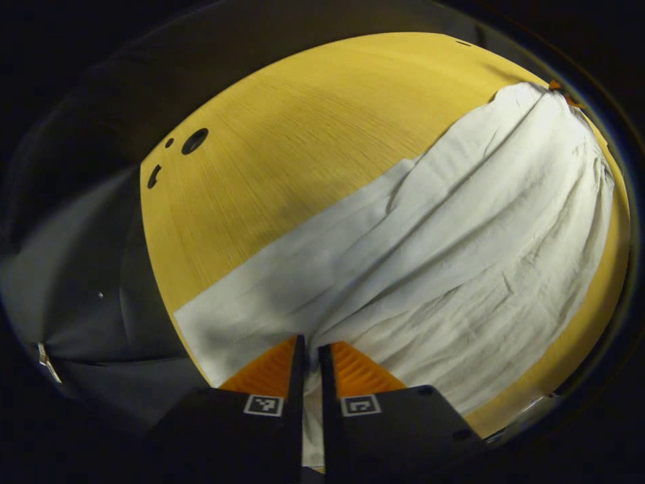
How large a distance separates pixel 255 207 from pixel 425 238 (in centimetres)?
13.6

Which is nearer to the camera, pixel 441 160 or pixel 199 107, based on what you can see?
pixel 441 160

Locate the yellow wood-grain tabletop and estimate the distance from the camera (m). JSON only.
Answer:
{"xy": [287, 134], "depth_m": 0.186}

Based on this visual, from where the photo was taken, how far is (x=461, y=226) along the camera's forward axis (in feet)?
0.407

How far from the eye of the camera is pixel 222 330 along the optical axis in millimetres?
157

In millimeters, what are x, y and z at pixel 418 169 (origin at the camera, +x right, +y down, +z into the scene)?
(72, -62, 142)

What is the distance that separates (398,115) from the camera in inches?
6.26

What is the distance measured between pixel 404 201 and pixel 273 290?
0.119 metres

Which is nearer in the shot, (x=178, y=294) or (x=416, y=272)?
(x=416, y=272)

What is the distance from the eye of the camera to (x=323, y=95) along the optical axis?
0.620 ft

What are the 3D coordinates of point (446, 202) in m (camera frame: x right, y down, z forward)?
(0.086, -0.031, 0.129)

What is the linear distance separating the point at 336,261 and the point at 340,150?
0.343ft

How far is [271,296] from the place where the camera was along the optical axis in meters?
0.153

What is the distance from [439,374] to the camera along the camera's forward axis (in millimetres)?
105

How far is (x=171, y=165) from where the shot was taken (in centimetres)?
24.2

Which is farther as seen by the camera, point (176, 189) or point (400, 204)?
point (176, 189)

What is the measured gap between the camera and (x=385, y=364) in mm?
117

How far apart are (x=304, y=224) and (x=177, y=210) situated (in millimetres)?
168
